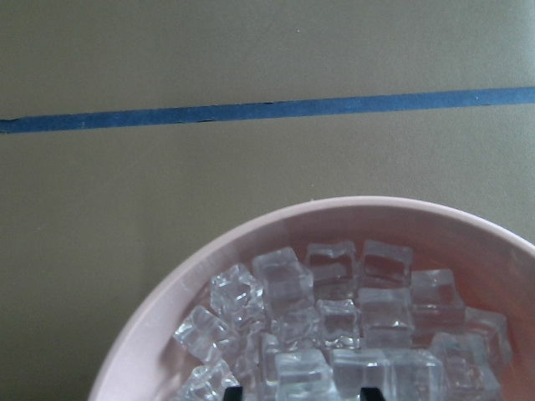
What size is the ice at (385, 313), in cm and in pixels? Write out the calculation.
True size ≈ 2.5 cm
Opposite edges: (385, 289), (387, 347)
Apparent size = sqrt((387 - 385)^2 + (347 - 289)^2) = 58 px
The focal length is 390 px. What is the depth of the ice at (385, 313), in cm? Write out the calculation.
Depth = focal length * true size / apparent size = 390 * 2.5 / 58 = 16.8 cm
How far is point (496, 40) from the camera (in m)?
0.238
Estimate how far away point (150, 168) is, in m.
0.238
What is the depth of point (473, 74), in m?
0.236
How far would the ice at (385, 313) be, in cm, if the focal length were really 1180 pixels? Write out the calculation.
Depth = focal length * true size / apparent size = 1180 * 2.5 / 58 = 50.9 cm
